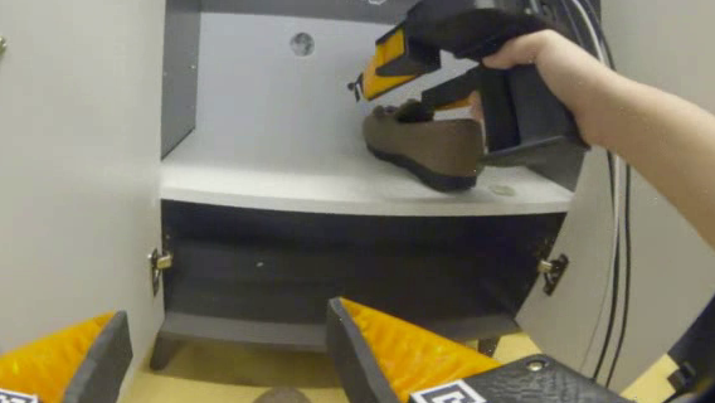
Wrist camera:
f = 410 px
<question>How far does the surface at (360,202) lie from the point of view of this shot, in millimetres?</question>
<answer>Roughly 387 mm.</answer>
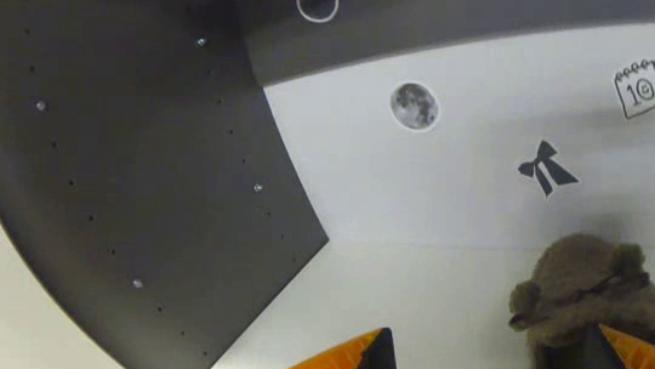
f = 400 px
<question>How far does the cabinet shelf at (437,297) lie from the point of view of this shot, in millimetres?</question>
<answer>Roughly 299 mm.</answer>
